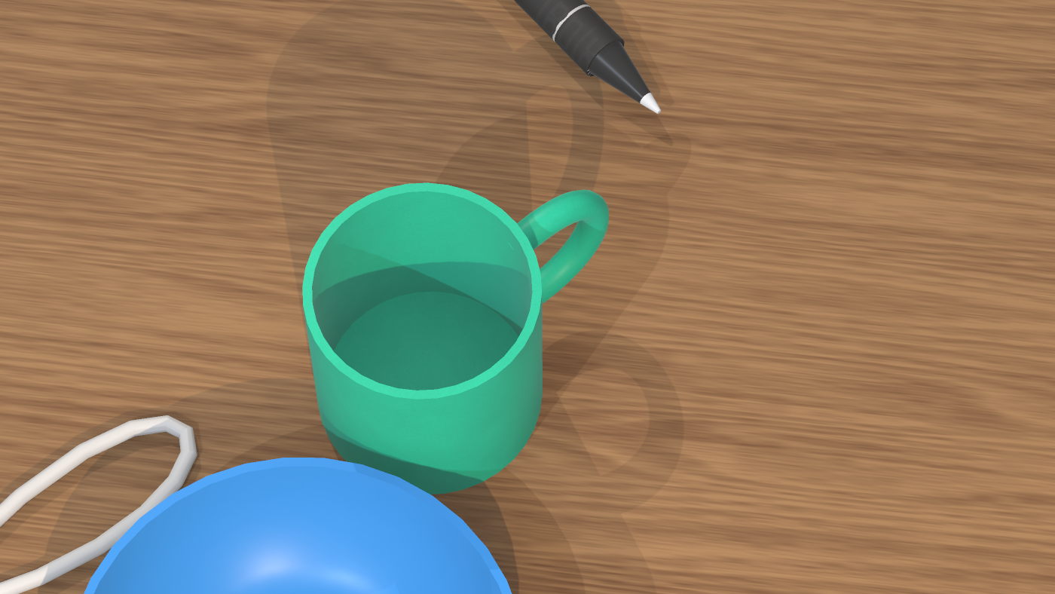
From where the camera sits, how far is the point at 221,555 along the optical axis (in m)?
1.134

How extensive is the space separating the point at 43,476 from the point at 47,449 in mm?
13

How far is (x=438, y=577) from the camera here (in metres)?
1.127

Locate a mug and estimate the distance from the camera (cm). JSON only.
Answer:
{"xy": [437, 326], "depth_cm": 118.1}

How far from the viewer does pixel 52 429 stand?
1170mm

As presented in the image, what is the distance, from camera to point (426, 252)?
1159 mm

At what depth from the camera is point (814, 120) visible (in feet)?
3.995

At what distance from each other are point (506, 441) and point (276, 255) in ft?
0.365

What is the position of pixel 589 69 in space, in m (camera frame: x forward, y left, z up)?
(1.216, -0.021, 0.078)

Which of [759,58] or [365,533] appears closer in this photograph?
[365,533]

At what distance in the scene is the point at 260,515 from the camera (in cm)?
113.3

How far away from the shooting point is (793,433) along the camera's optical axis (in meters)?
1.168

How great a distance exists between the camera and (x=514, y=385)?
1112mm

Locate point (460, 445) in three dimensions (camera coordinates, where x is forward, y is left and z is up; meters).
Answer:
(1.126, 0.021, -0.047)

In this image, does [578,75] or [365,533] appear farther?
[578,75]

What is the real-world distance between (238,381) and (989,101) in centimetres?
27.6

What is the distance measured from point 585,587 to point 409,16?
22.1 centimetres
